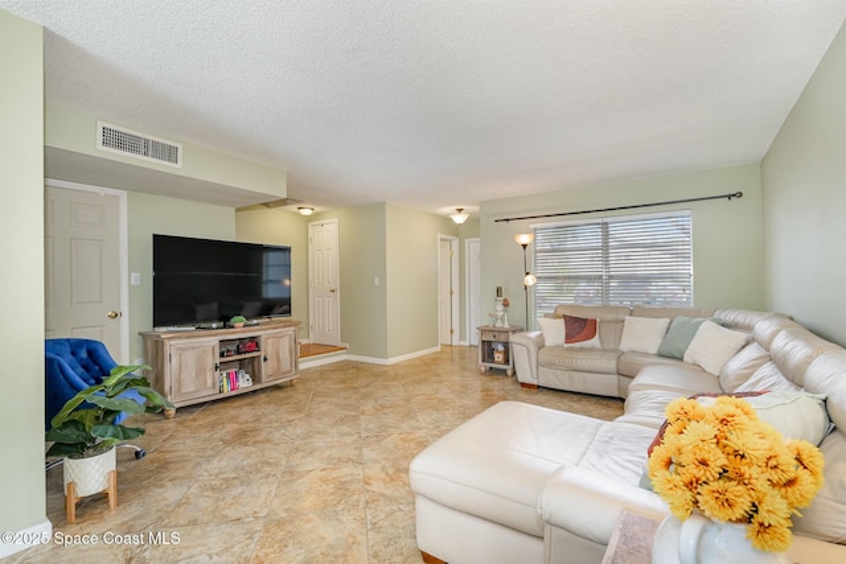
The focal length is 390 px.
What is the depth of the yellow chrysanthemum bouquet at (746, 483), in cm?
73.2
